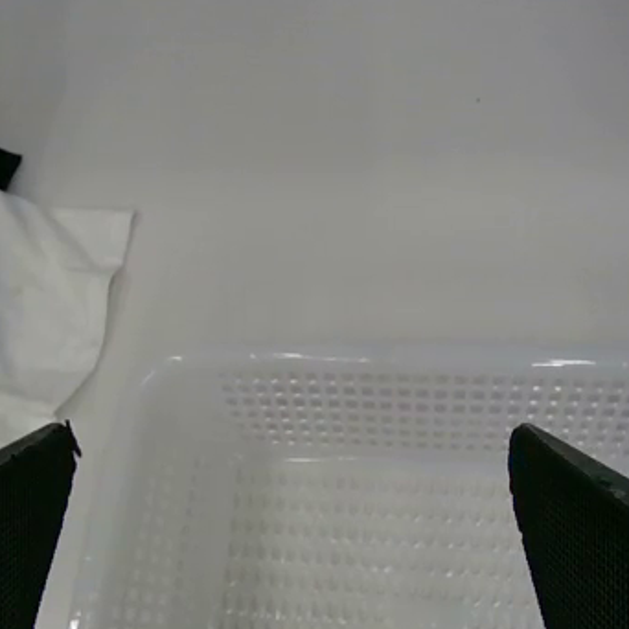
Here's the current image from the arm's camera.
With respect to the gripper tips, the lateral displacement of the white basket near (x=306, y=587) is 6 millimetres right.
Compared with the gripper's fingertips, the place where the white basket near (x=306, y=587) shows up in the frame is lower.
